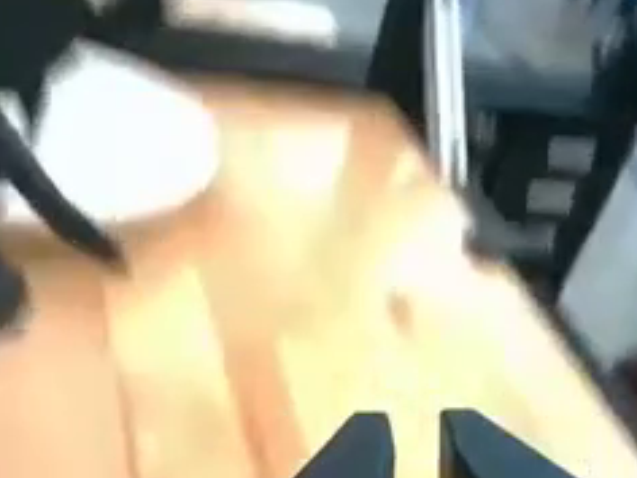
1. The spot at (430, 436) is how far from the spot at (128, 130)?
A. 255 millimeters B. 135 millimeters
A
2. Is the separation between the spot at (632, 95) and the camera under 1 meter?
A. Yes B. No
A
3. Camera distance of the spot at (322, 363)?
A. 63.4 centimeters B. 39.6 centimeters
B
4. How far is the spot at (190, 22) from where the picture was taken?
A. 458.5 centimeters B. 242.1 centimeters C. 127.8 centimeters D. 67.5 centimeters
D
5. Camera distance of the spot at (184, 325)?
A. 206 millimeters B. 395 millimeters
B
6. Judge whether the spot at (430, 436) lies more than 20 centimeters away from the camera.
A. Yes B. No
A
